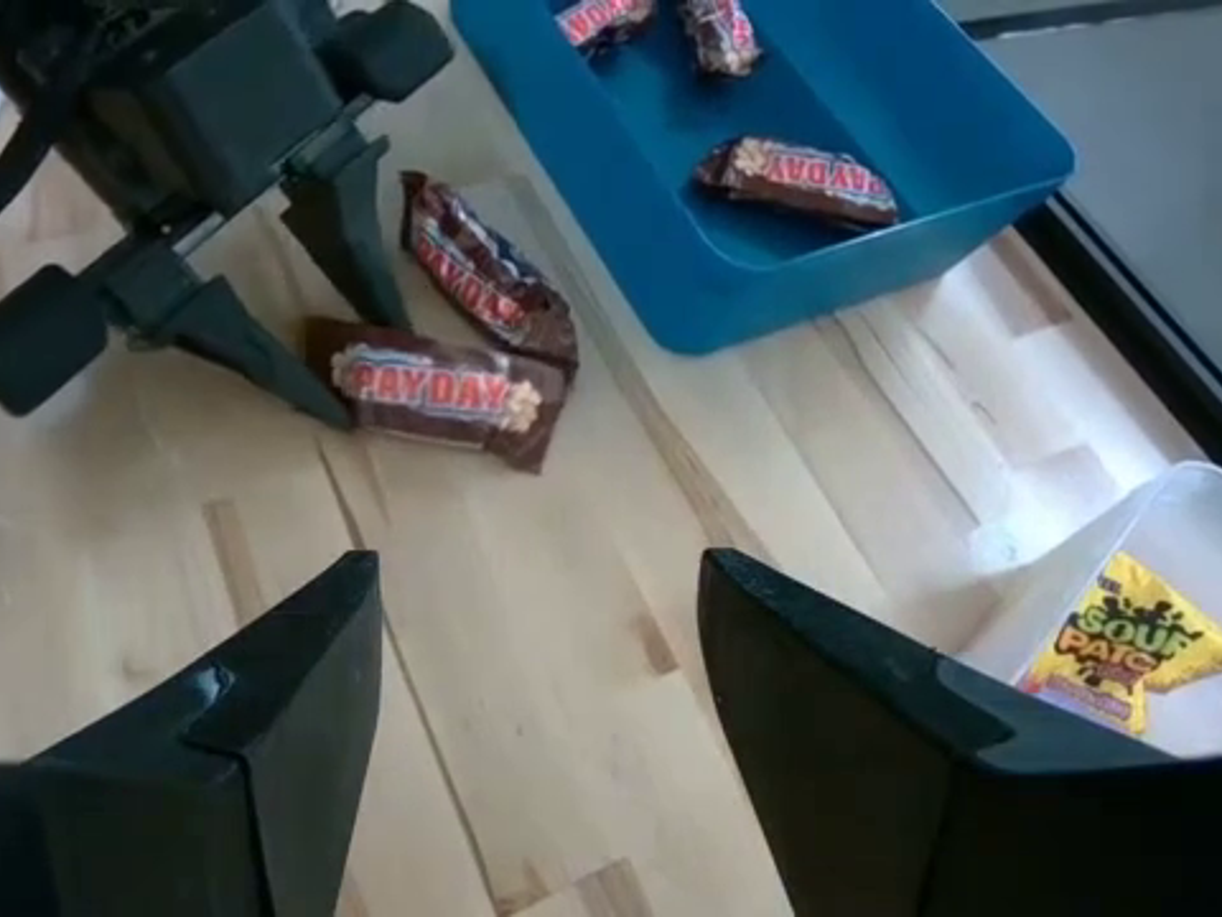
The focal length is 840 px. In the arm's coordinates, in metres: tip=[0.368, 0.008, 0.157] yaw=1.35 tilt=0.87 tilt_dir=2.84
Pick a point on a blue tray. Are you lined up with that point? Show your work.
Blue tray: pixel (877, 87)
Where the gripper would land if lowered straight down: (470, 776)
Error right in the image: about 0.197 m
Error up in the image: about 0.322 m
Image right, in the arm's axes = (cos(yaw), sin(yaw)) = (cos(1.35), sin(1.35)) = (0.219, 0.976)
Image up, in the arm's axes = (-sin(yaw), cos(yaw)) = (-0.976, 0.219)
Move = error right * image right + error up * image up = 0.197 * (0.219, 0.976) + 0.322 * (-0.976, 0.219) = (-0.271, 0.263) m
Goal = tip + move = (0.368, 0.008) + (-0.271, 0.263) = (0.097, 0.271) m
Distance to move = sqrt((-0.271)^2 + 0.263^2) = 0.378 m
Lined up (within 0.02 m)? 0.378 >= 0.02, so no
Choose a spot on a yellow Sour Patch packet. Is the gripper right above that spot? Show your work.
Yellow Sour Patch packet: pixel (1136, 640)
Where the gripper would land if lowered straight down: (470, 776)
Error right in the image: about 0.225 m
Error up in the image: about 0.044 m
Image right, in the arm's axes = (cos(yaw), sin(yaw)) = (cos(1.35), sin(1.35)) = (0.219, 0.976)
Image up, in the arm's axes = (-sin(yaw), cos(yaw)) = (-0.976, 0.219)
Move = error right * image right + error up * image up = 0.225 * (0.219, 0.976) + 0.044 * (-0.976, 0.219) = (0.006, 0.229) m
Goal = tip + move = (0.368, 0.008) + (0.006, 0.229) = (0.374, 0.237) m
Distance to move = sqrt(0.006^2 + 0.229^2) = 0.229 m
Lined up (within 0.02 m)? 0.229 >= 0.02, so no
